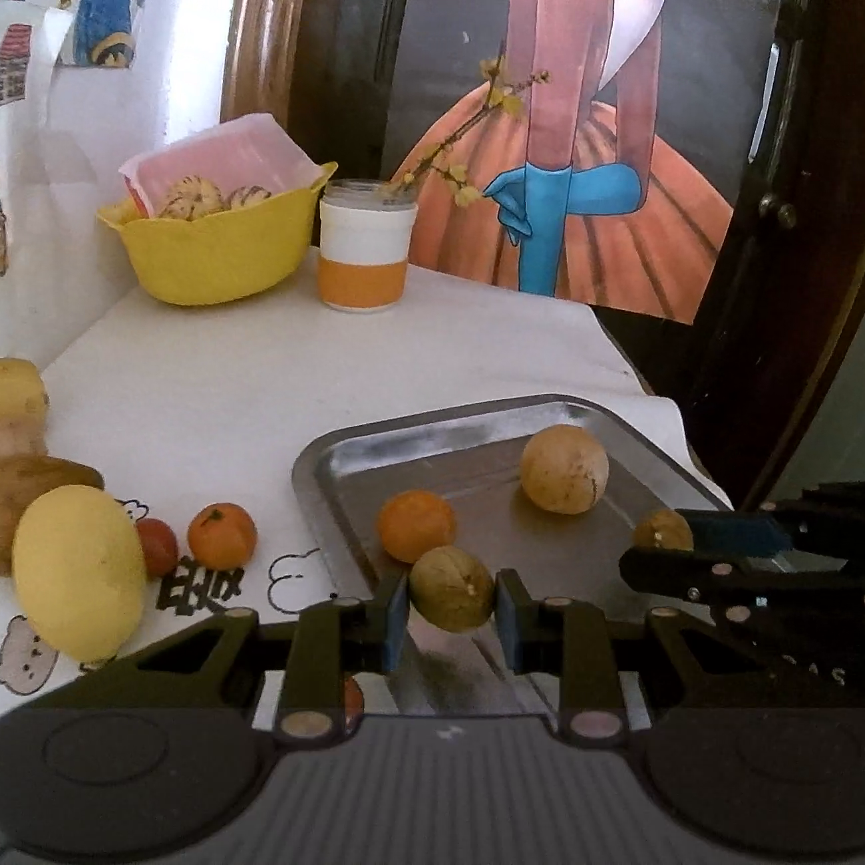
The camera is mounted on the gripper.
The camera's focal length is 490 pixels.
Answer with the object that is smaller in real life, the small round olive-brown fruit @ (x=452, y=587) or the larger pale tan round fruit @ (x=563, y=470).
the small round olive-brown fruit
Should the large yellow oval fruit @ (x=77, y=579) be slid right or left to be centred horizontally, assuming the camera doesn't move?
right
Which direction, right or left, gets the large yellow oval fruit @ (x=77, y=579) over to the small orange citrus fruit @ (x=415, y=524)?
right
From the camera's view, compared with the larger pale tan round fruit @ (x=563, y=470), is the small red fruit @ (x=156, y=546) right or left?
left
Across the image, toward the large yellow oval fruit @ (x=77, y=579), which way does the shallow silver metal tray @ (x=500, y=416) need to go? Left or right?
left
